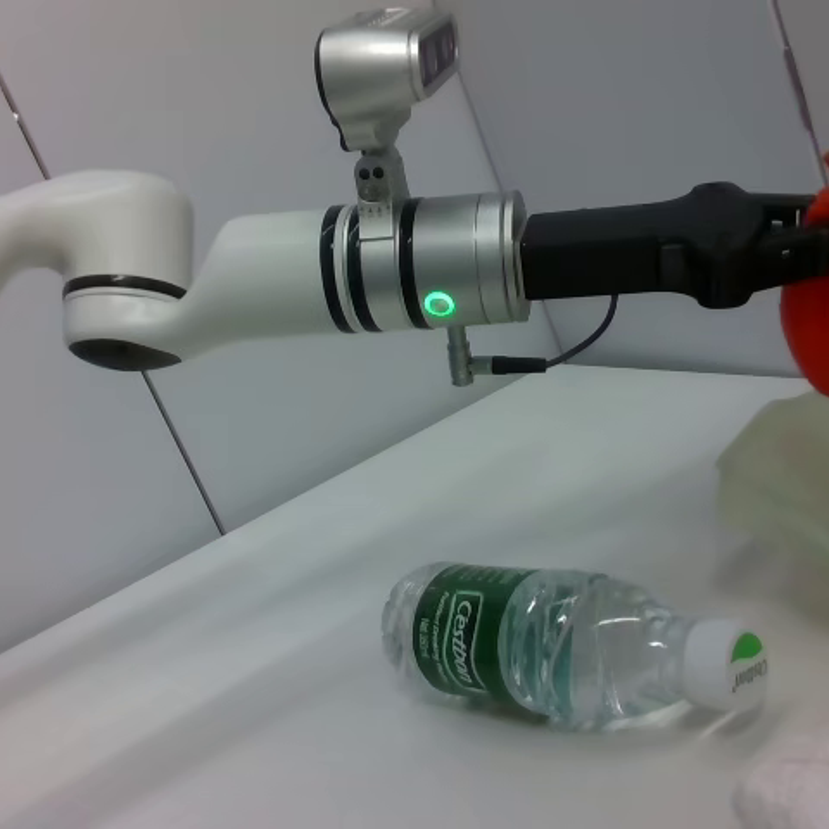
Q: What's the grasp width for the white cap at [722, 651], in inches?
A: The white cap at [722, 651]: about 1.2 in.
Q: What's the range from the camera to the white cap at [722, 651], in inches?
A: Estimated at 14.7 in.
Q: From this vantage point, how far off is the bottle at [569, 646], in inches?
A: It's about 16.1 in away.
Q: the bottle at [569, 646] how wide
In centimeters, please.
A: Looks like 6.2 cm.
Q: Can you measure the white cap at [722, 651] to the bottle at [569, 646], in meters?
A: About 0.061 m apart.
